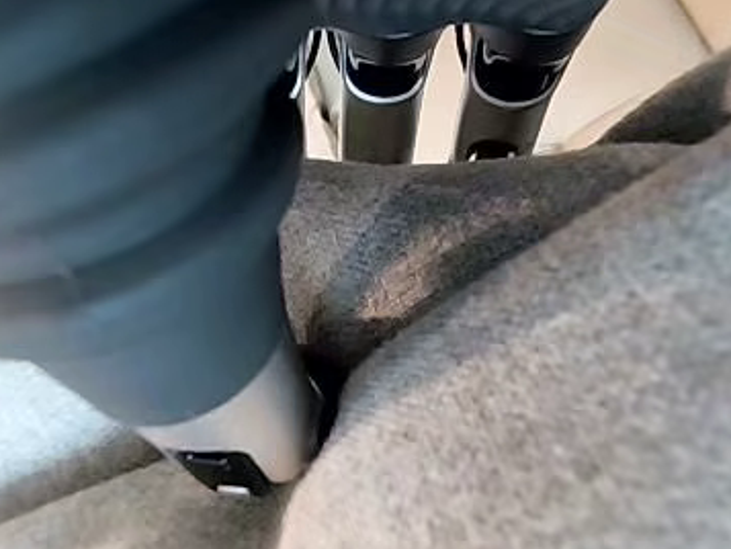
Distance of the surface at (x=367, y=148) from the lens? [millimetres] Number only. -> 158
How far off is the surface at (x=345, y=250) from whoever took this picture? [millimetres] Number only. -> 106
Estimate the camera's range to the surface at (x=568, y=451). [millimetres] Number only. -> 76
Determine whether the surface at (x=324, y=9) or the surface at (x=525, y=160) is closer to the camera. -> surface at (x=324, y=9)
